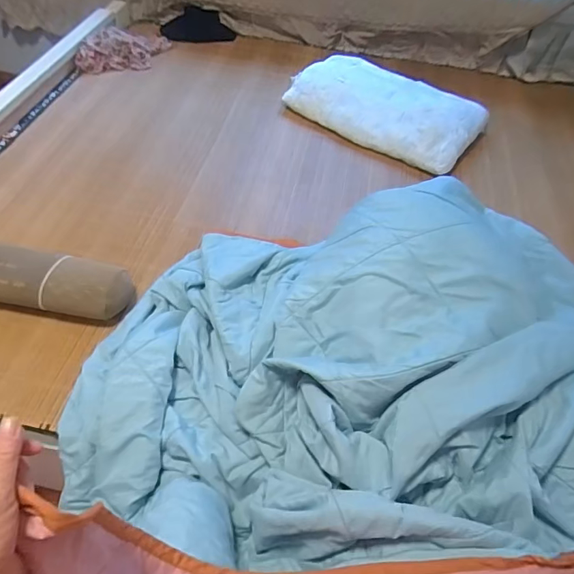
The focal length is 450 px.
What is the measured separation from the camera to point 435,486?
65.9cm

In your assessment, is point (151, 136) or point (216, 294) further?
point (151, 136)

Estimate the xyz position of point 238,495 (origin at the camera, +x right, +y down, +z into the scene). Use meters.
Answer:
(-0.077, 0.335, 0.722)

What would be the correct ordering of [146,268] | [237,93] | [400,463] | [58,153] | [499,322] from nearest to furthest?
[400,463], [499,322], [146,268], [58,153], [237,93]

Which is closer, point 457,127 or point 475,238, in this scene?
point 475,238

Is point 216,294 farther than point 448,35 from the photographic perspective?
No

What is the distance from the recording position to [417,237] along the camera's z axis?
31.42 inches

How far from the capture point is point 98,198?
1.088 m

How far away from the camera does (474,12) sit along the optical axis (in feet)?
4.767

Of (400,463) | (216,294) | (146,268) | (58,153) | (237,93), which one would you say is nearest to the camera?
(400,463)

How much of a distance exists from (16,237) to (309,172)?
714mm

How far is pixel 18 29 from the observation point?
182.2 centimetres

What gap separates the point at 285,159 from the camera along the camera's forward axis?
1226 mm

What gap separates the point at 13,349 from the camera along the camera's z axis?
2.718ft

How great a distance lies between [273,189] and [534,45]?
1.131 meters

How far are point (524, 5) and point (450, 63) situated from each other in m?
0.275

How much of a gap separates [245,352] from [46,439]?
1.157ft

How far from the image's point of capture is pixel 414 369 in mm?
653

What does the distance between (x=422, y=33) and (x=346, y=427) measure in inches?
57.11

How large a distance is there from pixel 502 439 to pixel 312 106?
1031mm

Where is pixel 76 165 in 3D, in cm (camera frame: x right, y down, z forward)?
(-54.1, -31.3, 115.9)

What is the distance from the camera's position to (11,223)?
1.007 meters

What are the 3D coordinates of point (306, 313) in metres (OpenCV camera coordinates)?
(0.034, 0.046, 0.787)
